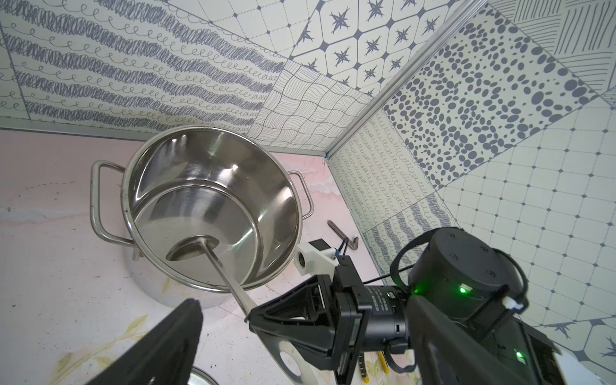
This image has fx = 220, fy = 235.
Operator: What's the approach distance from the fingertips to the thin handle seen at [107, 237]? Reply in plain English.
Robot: The axial distance from the jaws to the thin handle seen at [107, 237] is 11.3 cm.
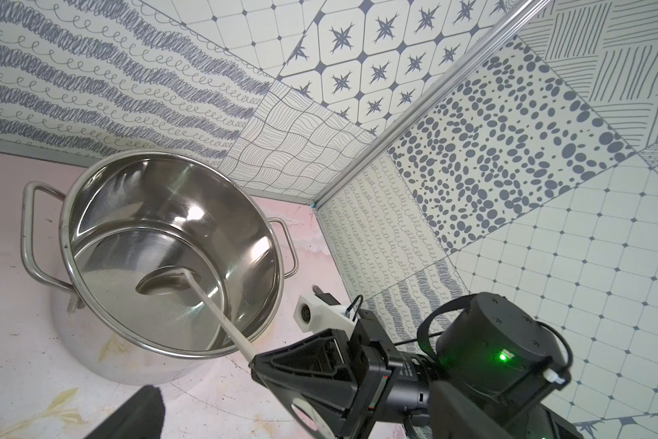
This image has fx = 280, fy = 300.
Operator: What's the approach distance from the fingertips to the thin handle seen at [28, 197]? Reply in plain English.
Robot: The axial distance from the jaws to the thin handle seen at [28, 197] is 17.0 cm.
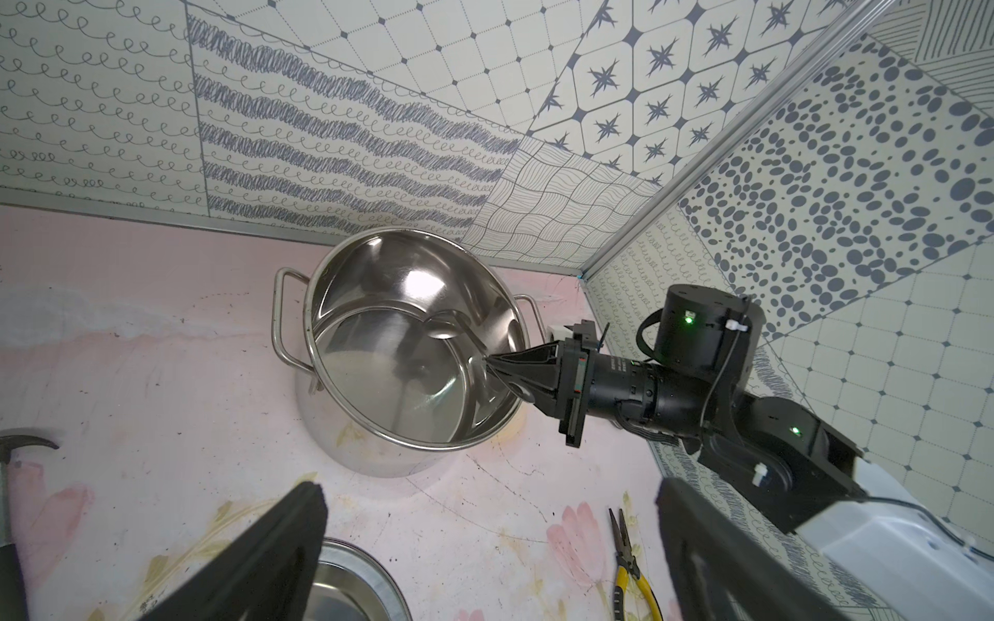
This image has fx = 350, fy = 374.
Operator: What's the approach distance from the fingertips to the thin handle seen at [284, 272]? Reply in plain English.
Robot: The axial distance from the jaws to the thin handle seen at [284, 272] is 25.2 cm.
